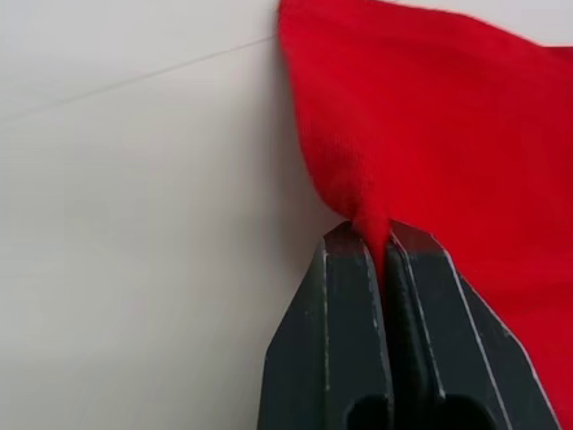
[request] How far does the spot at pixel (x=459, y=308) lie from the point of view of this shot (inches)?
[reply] Approximately 2.5 inches.
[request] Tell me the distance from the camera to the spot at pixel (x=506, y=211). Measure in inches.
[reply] Approximately 4.3 inches.
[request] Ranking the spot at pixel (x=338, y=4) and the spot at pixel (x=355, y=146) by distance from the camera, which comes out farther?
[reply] The spot at pixel (x=338, y=4).
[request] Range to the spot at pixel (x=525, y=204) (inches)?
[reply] Approximately 4.3 inches.
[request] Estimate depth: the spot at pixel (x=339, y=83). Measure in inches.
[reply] Approximately 4.9 inches.
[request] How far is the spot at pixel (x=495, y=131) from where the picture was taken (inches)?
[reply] Approximately 4.8 inches.
